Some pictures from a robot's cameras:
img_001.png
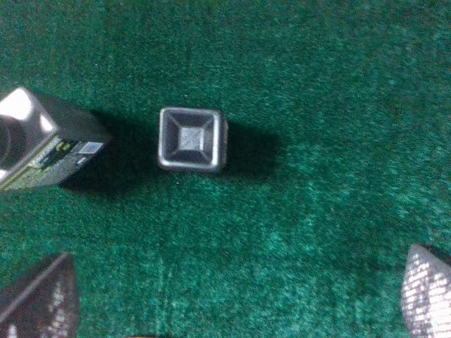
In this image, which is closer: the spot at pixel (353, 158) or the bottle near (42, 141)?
The bottle near (42, 141)
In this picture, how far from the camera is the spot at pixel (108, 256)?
35.0 centimeters
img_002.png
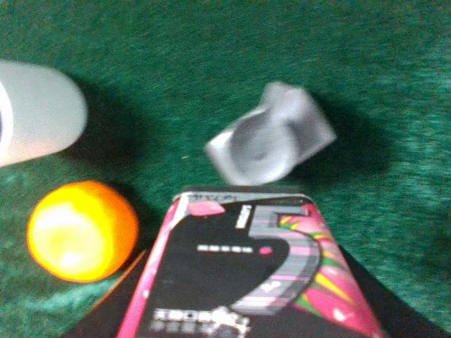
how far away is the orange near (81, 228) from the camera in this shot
30.2 centimeters
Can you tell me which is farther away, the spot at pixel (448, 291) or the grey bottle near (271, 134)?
The spot at pixel (448, 291)
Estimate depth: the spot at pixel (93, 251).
30.4 centimeters
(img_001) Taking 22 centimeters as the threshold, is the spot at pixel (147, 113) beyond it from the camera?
Yes
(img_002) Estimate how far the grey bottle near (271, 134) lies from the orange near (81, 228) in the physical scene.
15.7 centimeters
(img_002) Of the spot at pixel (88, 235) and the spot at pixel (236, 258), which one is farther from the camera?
The spot at pixel (88, 235)
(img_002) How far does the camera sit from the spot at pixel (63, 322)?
38.7 centimeters
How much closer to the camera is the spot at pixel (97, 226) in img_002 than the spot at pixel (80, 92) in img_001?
4.9 centimeters
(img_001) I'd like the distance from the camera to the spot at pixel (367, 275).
34.1 centimeters
